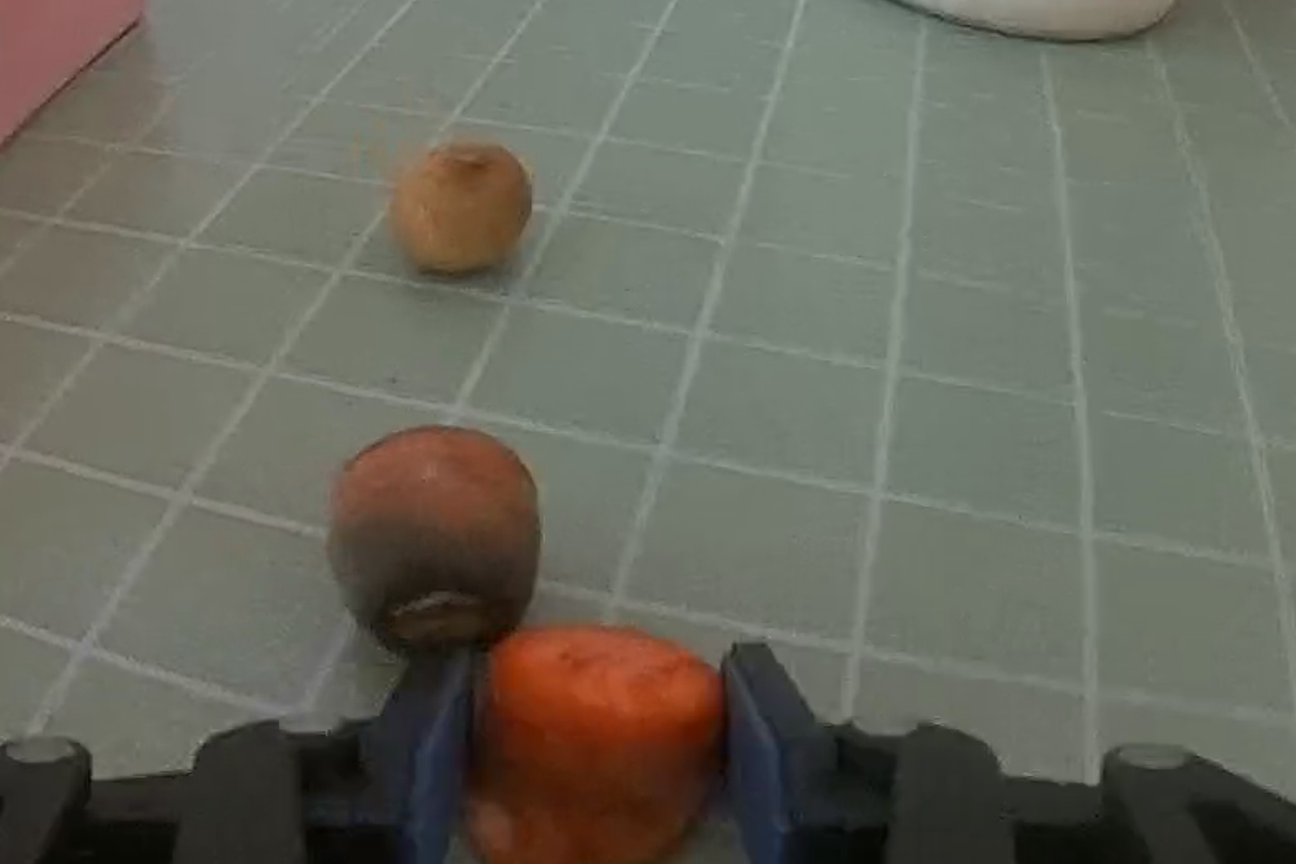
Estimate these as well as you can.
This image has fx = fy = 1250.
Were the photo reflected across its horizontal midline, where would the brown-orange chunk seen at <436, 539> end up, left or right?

left

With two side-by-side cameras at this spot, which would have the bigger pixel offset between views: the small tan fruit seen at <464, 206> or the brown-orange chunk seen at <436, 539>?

the brown-orange chunk

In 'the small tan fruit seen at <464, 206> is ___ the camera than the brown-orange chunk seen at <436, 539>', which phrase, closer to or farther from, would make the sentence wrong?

closer to

